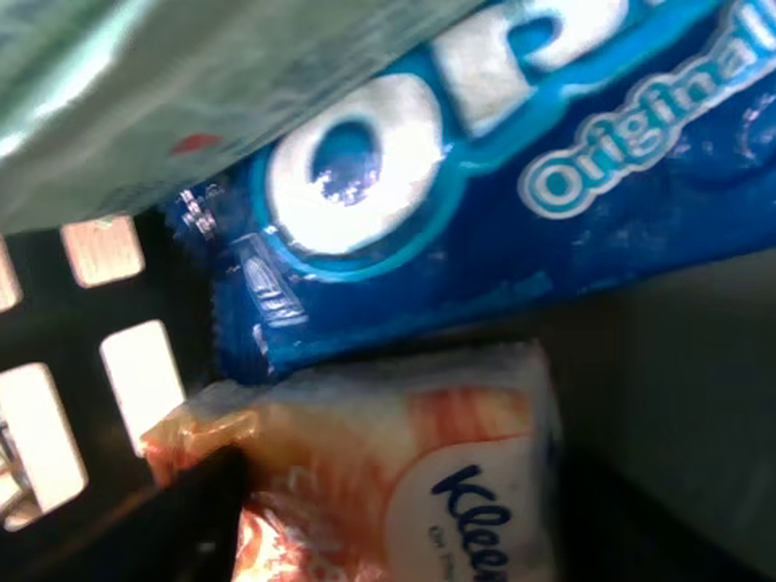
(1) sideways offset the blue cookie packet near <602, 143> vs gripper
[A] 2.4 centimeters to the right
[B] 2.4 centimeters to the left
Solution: A
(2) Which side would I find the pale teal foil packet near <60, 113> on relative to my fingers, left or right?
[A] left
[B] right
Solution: A
